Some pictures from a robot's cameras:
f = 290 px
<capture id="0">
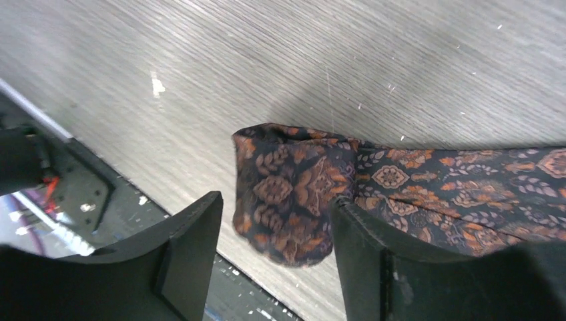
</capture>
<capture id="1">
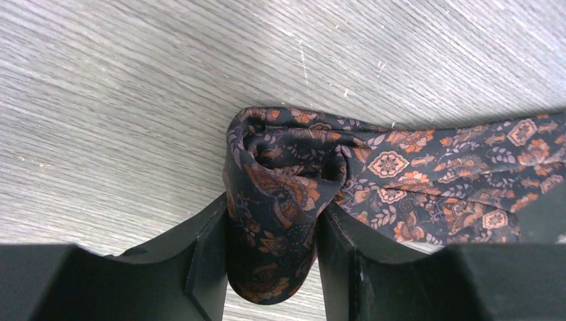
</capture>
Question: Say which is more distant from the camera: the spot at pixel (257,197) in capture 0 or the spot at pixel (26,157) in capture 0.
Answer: the spot at pixel (26,157) in capture 0

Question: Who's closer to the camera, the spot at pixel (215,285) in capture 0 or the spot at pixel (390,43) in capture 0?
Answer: the spot at pixel (390,43) in capture 0

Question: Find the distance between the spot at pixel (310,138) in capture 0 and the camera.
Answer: 0.194 m

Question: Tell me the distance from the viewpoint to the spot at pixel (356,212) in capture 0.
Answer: 0.111 m

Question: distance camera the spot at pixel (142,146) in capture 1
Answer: 0.135 m

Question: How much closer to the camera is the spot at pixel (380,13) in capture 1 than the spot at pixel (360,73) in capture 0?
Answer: 0.052 m

